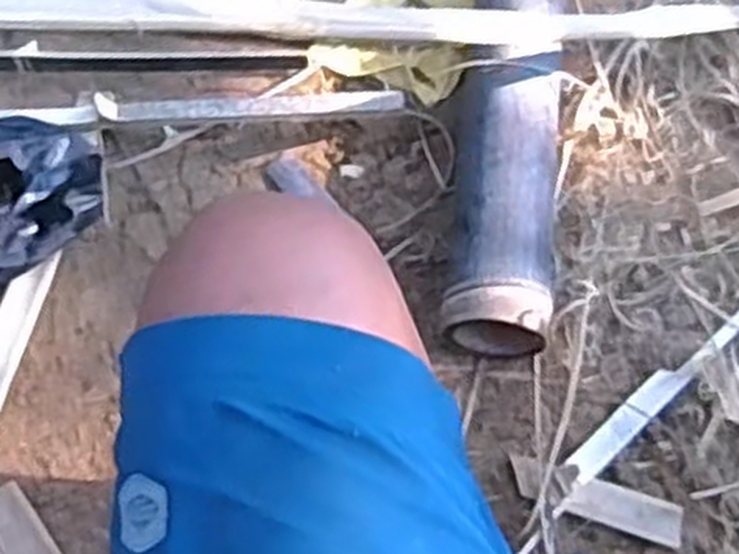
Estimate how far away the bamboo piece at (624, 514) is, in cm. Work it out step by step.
Edge pixels: (565, 501), (681, 539)
Actual size ≈ 10.2 cm
Size in pixels = √((681 - 565)² + (539 - 501)²) = 122 px
Focal length ≈ 1050 px
Distance from the camera = focal length · actual size / size in pixels = 1050 · 10.2 / 122 = 87.8 cm
